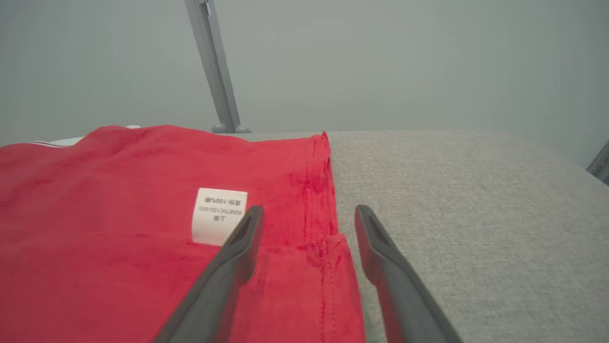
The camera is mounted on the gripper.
Tell me the distance from the camera to the spot at <270, 27>. [cm]
44.5
Is it the spot at <69, 90> or the spot at <528, 291> that's closer to the camera?
spot at <528, 291>
Measure the spot at <453, 122> to the spot at <191, 138>, straight line. [cm]
55.6
Please report how much more distance separates the camera from the spot at <103, 162> than from the spot at <294, 208>. [cm]
4.7
